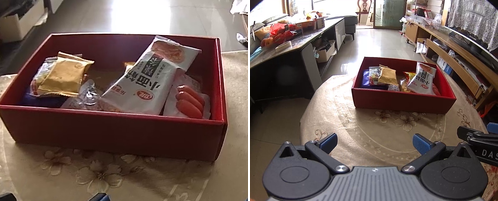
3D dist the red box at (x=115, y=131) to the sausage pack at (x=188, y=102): 3.7 in
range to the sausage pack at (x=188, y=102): 12.3 in
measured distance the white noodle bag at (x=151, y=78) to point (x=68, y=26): 39.5 in
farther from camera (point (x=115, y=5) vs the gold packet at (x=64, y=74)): point (x=115, y=5)
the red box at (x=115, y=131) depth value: 11.4 in
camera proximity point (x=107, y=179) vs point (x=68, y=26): point (x=107, y=179)
